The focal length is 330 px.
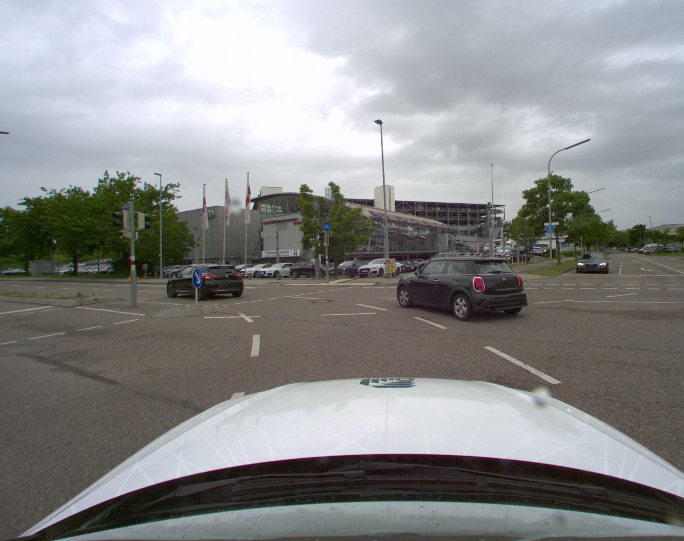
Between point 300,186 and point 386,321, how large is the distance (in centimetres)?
1795

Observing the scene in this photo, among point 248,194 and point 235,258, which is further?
point 235,258

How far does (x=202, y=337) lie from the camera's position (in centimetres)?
708

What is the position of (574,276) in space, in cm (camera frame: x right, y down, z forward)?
(1388, 40, 1832)

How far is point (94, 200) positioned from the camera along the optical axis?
133 feet

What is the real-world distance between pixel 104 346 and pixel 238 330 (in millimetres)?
2284

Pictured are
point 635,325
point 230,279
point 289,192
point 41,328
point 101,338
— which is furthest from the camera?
point 289,192

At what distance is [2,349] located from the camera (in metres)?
7.25

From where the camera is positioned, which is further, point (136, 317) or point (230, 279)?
point (230, 279)

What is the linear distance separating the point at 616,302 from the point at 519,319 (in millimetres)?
4062

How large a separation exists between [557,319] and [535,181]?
81.7 ft

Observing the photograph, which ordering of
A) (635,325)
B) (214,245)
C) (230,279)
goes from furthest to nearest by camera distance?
(214,245)
(230,279)
(635,325)

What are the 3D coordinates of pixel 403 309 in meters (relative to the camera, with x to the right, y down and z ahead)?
(1.74, 1.04, 9.12)

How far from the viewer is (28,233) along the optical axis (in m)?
46.5

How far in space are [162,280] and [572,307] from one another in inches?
1355

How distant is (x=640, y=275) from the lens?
17332 mm

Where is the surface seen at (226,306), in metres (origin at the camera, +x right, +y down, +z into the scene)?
(-3.67, 1.13, 11.51)

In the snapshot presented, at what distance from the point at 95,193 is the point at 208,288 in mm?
44205

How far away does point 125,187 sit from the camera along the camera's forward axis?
43.0 m

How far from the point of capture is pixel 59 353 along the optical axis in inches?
260

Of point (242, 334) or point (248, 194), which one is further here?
point (248, 194)

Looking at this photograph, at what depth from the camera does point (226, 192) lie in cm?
3077

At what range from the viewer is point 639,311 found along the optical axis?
7.05 metres
